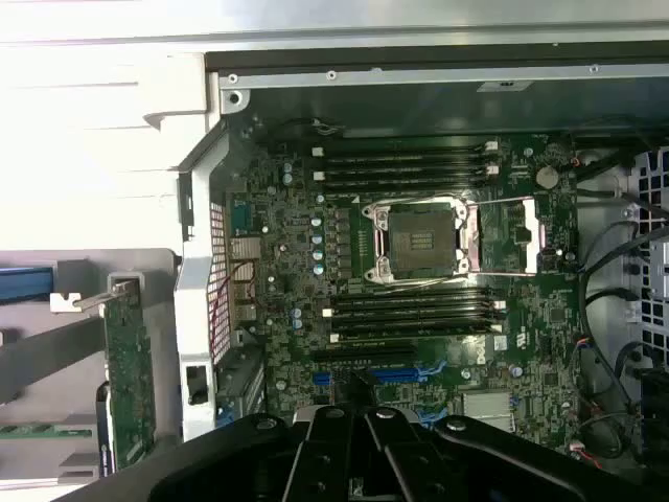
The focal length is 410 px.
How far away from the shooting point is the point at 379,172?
35.7 cm

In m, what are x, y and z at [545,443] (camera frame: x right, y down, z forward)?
(0.192, 0.171, 0.370)

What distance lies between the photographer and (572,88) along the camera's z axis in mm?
240

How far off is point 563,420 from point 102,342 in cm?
42.3

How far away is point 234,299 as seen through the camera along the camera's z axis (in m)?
0.34

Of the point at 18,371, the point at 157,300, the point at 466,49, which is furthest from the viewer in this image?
the point at 157,300

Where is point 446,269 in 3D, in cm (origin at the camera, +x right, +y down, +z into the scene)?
(9.9, 1.2, 36.0)

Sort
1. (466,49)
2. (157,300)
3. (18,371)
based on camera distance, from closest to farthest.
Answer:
(466,49) < (18,371) < (157,300)

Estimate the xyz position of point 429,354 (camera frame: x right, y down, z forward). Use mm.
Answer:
(84, 87, 364)

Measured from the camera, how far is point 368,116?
0.961 ft

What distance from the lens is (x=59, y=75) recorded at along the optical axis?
368 millimetres

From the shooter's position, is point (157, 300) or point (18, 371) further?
point (157, 300)

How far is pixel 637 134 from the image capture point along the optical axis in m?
0.36

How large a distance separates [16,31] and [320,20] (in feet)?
0.90

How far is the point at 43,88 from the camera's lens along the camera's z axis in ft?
1.21

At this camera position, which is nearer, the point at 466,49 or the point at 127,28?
the point at 466,49

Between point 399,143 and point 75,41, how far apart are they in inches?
12.05

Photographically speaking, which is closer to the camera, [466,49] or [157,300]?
[466,49]

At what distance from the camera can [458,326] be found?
0.36 metres

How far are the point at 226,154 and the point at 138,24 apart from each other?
0.793 ft

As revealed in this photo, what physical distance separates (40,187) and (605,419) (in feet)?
1.81

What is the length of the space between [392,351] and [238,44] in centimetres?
30.7

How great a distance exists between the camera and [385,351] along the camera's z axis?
0.36m
